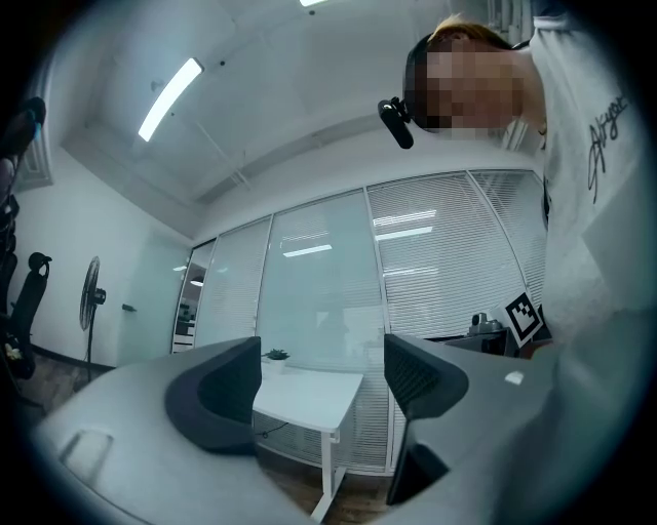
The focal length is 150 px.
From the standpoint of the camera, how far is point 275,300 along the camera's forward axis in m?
1.276

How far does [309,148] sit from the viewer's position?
2.046 meters

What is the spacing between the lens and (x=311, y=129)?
1.665 metres

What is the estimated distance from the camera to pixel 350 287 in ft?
3.592

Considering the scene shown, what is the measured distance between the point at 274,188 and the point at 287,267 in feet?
4.189

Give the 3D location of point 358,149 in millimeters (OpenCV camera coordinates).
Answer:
(386, -1449, 1701)

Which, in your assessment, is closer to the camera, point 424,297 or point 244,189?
point 424,297

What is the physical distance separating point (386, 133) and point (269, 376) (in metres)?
2.821

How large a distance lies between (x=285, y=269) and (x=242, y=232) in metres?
1.009

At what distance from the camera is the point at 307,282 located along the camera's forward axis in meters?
1.237

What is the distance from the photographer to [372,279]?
106.0 centimetres

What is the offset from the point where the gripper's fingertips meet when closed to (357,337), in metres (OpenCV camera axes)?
(0.183, 0.440, 0.835)

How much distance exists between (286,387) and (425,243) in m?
1.238

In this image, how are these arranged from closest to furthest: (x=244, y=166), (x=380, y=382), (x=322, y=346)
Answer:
(x=380, y=382)
(x=322, y=346)
(x=244, y=166)

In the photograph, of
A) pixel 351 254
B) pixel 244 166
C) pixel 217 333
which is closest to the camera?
pixel 351 254

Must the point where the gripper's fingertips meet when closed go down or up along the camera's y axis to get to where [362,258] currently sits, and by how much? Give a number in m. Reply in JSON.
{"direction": "up", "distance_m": 0.081}

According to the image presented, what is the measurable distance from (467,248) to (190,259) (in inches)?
148.64

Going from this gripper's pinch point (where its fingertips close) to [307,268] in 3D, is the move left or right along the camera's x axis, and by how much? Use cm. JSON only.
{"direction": "left", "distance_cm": 18.4}

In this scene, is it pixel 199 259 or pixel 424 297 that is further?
pixel 199 259

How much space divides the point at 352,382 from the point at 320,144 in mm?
2705

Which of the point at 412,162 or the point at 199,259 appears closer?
the point at 412,162

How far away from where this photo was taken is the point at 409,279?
3.160 ft

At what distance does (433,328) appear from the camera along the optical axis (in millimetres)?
793

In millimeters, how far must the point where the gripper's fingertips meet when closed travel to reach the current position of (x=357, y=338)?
962

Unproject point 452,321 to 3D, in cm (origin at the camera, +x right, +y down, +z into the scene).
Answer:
(75.4, 36.0, 76.5)

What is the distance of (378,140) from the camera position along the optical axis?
165.5 cm

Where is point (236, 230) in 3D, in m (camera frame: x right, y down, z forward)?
(-1.271, -0.450, 1.946)
